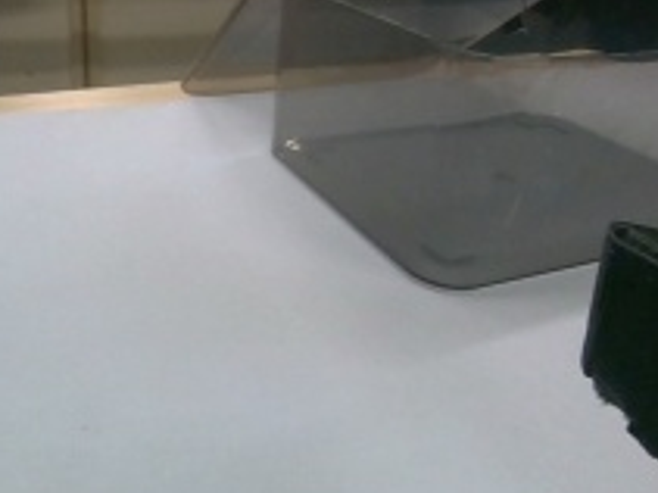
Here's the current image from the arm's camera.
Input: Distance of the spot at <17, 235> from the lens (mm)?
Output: 286 millimeters
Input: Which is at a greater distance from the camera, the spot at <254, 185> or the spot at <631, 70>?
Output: The spot at <254, 185>
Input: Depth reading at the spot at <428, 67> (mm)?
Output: 268 millimeters
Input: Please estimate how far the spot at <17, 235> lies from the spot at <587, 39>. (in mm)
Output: 373 millimeters
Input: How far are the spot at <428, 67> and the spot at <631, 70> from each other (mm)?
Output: 76 millimeters
